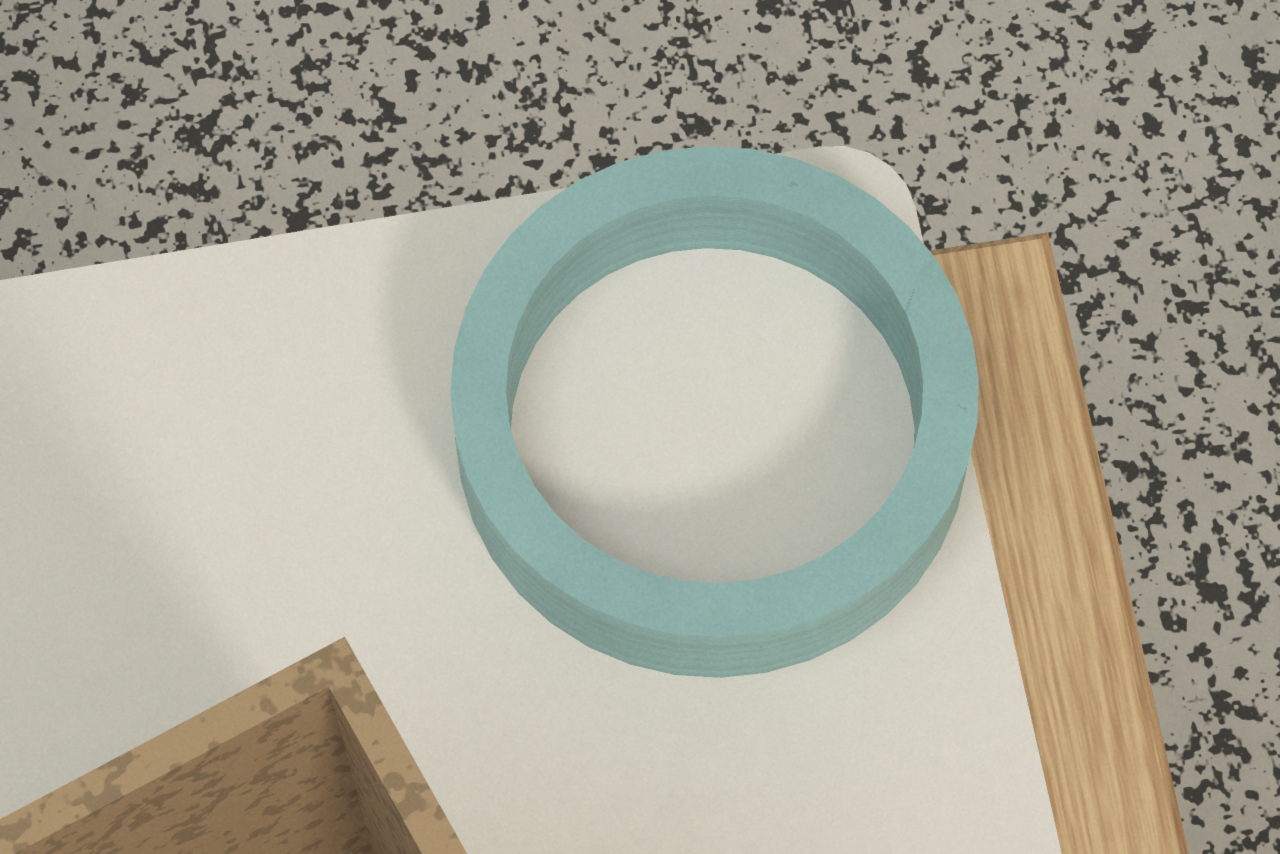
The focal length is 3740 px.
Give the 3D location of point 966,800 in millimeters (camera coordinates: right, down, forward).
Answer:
(59, 68, 678)

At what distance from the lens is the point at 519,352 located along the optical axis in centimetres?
69.8

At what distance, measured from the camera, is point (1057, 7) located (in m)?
1.761

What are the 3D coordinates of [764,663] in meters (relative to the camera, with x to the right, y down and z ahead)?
(0.023, 0.043, 0.681)

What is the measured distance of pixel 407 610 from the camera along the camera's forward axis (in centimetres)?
69.1

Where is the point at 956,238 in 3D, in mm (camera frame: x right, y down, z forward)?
(145, -87, 1718)

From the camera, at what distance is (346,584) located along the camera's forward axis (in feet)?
2.273

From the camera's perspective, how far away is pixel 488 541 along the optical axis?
0.687 metres

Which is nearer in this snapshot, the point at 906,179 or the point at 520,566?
the point at 520,566

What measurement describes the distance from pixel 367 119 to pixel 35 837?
125.7cm

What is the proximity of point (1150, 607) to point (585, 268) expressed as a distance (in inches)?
38.71

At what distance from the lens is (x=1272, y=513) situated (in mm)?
1669

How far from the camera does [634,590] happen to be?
66.7 cm

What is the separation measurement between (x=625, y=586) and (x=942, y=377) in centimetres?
7.0

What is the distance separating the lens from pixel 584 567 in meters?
0.668

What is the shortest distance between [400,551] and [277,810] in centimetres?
15.5

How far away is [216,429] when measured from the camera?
2.310 ft

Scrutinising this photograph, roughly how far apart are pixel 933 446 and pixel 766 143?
106.8cm

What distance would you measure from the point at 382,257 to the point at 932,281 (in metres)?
0.107

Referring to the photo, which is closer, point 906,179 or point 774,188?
point 774,188

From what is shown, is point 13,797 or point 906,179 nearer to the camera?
point 13,797
